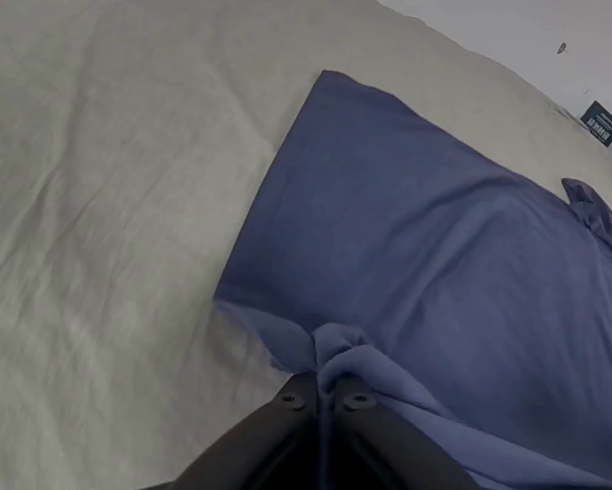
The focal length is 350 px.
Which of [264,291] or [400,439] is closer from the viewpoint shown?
[400,439]

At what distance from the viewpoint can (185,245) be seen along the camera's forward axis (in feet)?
0.771

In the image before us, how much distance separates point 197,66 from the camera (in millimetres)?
342

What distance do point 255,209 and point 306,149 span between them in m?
0.091

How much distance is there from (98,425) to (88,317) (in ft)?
0.214

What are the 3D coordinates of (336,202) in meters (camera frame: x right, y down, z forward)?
(0.026, -0.036, 0.297)

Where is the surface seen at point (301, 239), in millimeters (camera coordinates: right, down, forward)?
(-4, -4, 266)

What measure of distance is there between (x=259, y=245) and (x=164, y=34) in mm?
311

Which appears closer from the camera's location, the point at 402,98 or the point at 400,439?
the point at 400,439

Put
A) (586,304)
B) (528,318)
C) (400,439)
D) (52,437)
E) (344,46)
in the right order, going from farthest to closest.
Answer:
1. (344,46)
2. (586,304)
3. (528,318)
4. (52,437)
5. (400,439)

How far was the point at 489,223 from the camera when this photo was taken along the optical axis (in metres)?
0.356

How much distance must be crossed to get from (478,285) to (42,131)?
41.7 cm

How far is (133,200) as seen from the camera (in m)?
0.237

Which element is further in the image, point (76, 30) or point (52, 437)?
point (76, 30)

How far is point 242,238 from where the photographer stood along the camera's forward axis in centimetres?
25.1

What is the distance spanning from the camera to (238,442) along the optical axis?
0.075 meters

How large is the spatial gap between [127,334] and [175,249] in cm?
6.7

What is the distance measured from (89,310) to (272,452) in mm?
171

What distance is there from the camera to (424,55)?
61.8 centimetres

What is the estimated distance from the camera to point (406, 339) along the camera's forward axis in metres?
0.249

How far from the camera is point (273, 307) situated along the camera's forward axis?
230 millimetres

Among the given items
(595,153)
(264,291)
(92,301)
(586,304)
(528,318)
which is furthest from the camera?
(595,153)

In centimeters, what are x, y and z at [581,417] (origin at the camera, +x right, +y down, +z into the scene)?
(28.2, 18.7, 26.0)
